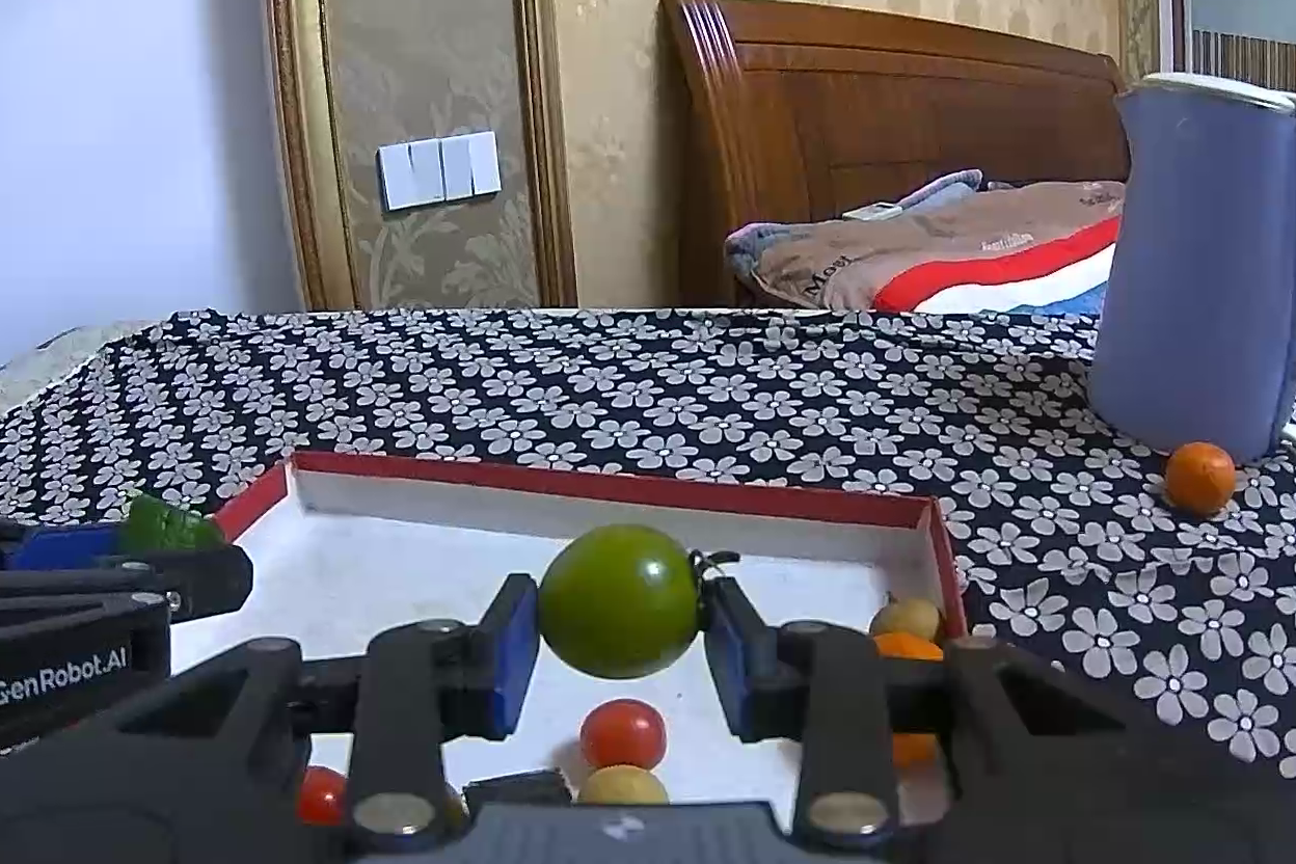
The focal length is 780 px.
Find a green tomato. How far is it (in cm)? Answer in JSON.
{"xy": [618, 596], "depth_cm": 13.1}
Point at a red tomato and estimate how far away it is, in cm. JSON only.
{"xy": [623, 732], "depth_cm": 22.8}
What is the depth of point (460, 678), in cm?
9.1
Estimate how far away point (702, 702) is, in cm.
26.5
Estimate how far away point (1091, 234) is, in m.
1.326
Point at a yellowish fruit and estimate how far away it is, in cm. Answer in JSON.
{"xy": [618, 783], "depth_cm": 20.6}
